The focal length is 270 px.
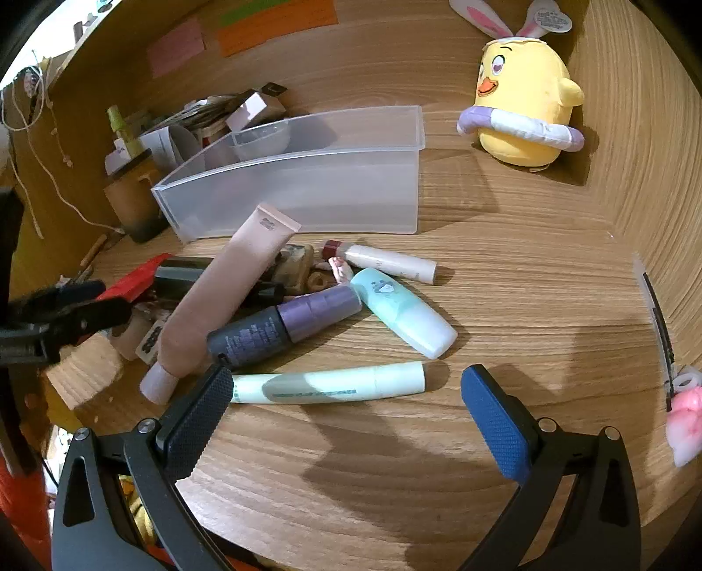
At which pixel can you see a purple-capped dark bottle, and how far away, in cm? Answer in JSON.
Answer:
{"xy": [285, 325], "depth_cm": 13.8}

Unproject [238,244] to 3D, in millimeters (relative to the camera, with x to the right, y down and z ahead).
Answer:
(-65, -28, 152)

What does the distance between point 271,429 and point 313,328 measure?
59 mm

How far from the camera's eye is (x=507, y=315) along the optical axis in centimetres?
14.0

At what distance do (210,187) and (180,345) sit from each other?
0.141m

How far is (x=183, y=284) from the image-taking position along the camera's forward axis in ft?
0.502

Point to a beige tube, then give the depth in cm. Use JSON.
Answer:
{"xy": [228, 290], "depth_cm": 14.7}

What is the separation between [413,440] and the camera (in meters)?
0.106

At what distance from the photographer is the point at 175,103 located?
365mm

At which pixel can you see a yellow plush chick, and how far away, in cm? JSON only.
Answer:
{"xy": [522, 106], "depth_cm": 18.3}

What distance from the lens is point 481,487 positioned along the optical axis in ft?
0.273

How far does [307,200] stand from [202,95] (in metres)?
0.414

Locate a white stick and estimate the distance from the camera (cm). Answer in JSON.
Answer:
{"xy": [386, 262], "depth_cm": 17.0}

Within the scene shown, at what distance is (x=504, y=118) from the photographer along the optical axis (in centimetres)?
19.3

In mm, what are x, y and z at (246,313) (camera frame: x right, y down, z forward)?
(-65, 15, 169)

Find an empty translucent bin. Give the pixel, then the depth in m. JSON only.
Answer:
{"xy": [307, 185], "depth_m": 0.188}

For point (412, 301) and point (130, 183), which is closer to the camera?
point (412, 301)

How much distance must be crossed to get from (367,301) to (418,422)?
0.073m

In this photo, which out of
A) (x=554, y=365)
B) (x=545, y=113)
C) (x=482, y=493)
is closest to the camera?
(x=482, y=493)

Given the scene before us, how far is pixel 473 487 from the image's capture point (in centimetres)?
8.4

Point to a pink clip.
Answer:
(685, 417)

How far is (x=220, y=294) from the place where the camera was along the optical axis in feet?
0.476
